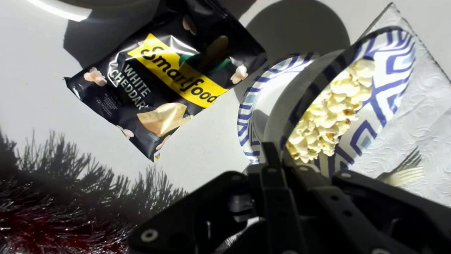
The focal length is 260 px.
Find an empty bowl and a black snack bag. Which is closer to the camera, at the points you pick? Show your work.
Empty bowl: pixel (250, 105), depth ~ 27.8 cm
Black snack bag: pixel (169, 77), depth ~ 23.7 cm
Comparison: 23.7 < 27.8
Answer: black snack bag
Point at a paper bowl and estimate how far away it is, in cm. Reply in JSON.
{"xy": [384, 85], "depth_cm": 20.1}
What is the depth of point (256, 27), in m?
0.291
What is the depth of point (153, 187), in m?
0.330
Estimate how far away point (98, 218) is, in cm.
33.1
